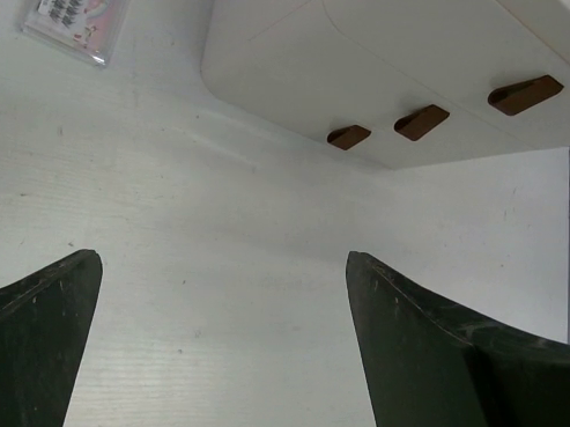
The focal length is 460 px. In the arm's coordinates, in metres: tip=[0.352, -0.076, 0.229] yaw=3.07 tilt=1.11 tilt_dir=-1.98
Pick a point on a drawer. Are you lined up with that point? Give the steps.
Drawer: at (412, 8)
Where the gripper would land, going straight down: (71, 262)
Offset right in the picture ≈ 0.113 m
Offset up in the picture ≈ 0.128 m
Picture right, in the arm's axes = (cos(yaw), sin(yaw)) = (cos(3.07), sin(3.07)) = (-0.997, 0.072)
Picture up, in the arm's axes = (-sin(yaw), cos(yaw)) = (-0.072, -0.997)
Move = offset right × picture right + offset up × picture up = 0.113 × (-0.997, 0.072) + 0.128 × (-0.072, -0.997) = (-0.122, -0.119) m
Goal = tip + move = (0.352, -0.076) + (-0.122, -0.119) = (0.230, -0.195) m
Distance to move = √((-0.122)² + (-0.119)²) = 0.170 m
Lined up (within 0.02 m)? 0.170 ≥ 0.02, so no
